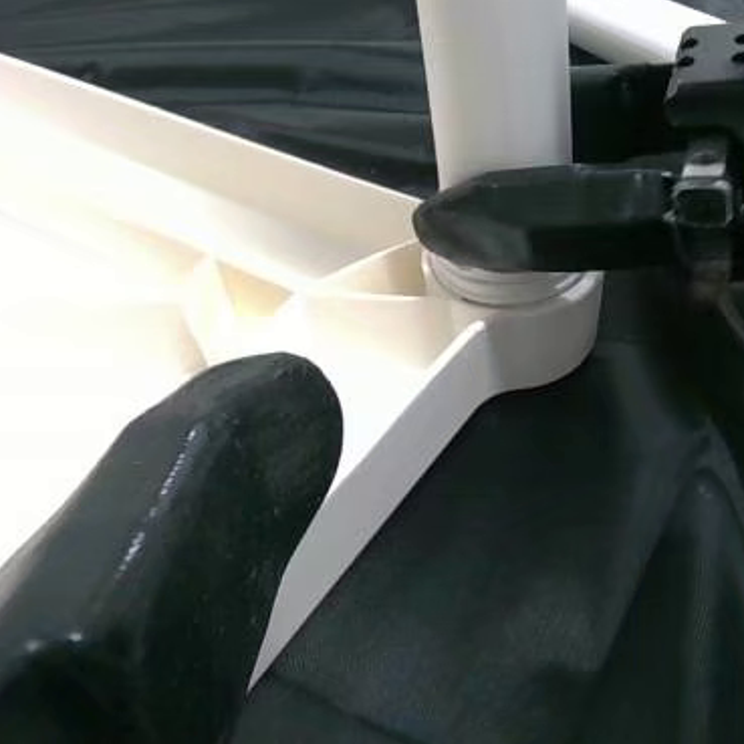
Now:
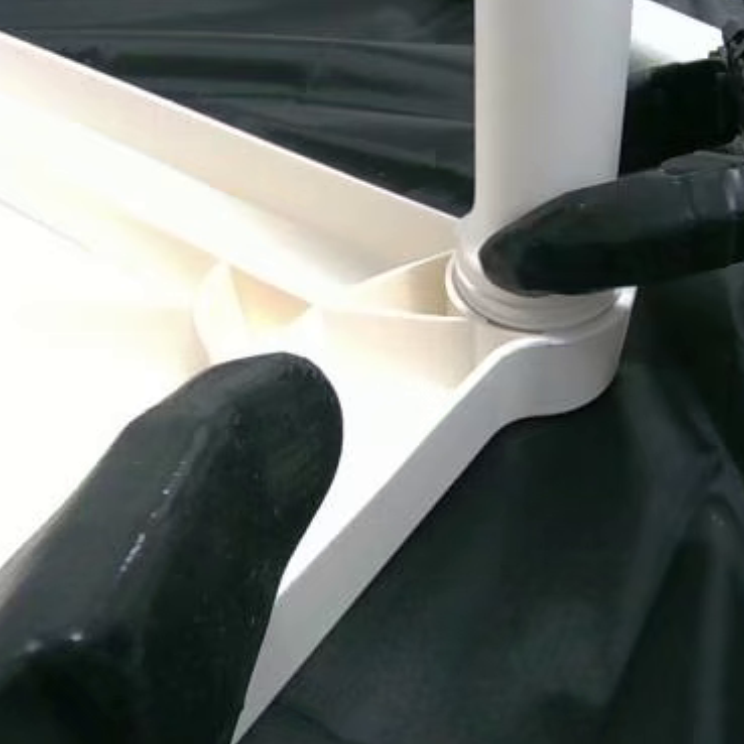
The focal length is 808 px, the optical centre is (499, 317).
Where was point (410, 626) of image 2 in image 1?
[407, 603]
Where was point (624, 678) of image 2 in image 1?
[614, 646]
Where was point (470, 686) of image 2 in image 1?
[466, 658]
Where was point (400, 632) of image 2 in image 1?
[398, 609]
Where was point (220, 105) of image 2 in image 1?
[216, 112]
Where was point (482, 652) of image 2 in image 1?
[477, 625]
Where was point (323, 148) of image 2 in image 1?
[317, 148]
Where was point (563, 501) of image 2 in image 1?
[554, 479]
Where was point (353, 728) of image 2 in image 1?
[355, 702]
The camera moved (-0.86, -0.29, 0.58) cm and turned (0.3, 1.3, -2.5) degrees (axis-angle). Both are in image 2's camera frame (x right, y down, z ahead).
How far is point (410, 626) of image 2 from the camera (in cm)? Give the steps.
Same point in image 1: (407, 603)
Lens distortion: small
With the camera's turn undone = (407, 603) rotated by (-0.3, -1.3, 2.5) degrees = (376, 604)
Parallax in x = 376 - 410 = -34 px
Pixels from centre = 376 - 499 = -123 px
Depth = (focal length * move right - pixels from centre * move ahead) / parallax = (808 * (-0.86) - (-123) * 0.58) / (-34) = (-694.88 - (-71.34)) / (-34) = -623.54 / (-34) = 18.3 cm
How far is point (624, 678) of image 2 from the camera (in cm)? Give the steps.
Same point in image 1: (614, 646)
Lens distortion: small
With the camera's turn undone = (614, 646) rotated by (-0.3, -1.3, 2.5) degrees = (581, 654)
Parallax in x = 581 - 624 = -43 px
Pixels from centre = 581 - 499 = 82 px
Depth = (focal length * move right - pixels from centre * move ahead) / parallax = (808 * (-0.86) - 82 * 0.58) / (-43) = (-694.88 - 47.56) / (-43) = -742.44 / (-43) = 17.3 cm
